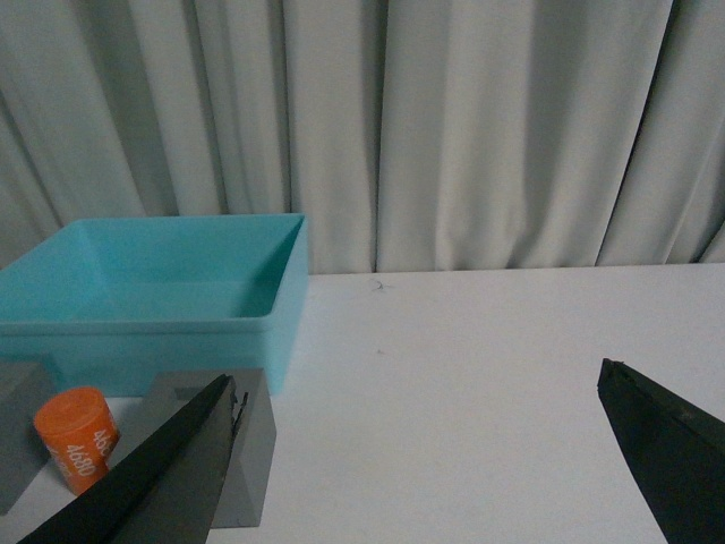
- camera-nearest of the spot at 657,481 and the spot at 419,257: the spot at 657,481
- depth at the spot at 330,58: 0.507 m
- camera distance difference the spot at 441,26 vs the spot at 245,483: 0.162 m
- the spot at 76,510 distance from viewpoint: 0.063 m
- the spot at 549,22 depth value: 0.499 m
